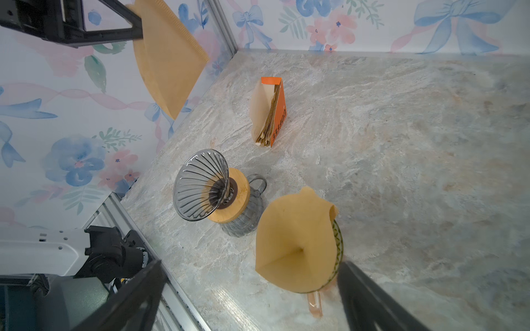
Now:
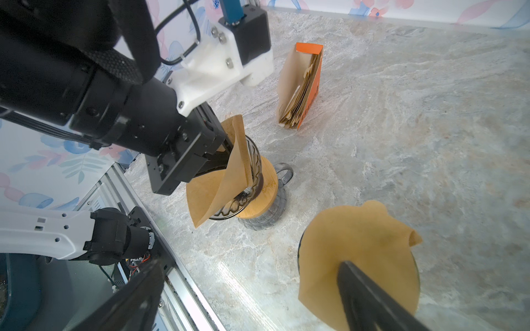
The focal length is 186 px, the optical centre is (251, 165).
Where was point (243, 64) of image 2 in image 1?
moved
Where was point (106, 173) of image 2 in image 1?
[103, 203]
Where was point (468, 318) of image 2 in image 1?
[417, 289]
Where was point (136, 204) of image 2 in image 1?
[131, 228]
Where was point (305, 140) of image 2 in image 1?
[278, 154]
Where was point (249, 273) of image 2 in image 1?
[234, 278]
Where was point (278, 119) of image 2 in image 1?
[255, 139]
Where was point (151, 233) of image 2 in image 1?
[144, 253]
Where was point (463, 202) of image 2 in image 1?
[405, 191]
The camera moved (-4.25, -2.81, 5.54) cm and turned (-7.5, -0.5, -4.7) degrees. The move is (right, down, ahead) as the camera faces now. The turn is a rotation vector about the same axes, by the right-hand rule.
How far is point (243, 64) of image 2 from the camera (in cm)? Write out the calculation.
Same point in image 1: it moved, so can't triangulate
Depth ~ 14.4 cm
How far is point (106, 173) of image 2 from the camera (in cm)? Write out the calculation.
Same point in image 1: (103, 203)
Lens distortion: small
Corrected for the turn = (103, 203) rotated by (7.5, 0.5, 4.7) degrees = (106, 166)
Shift in y = 166 - 173 = -7 px, too small to triangulate
Depth ~ 60.8 cm
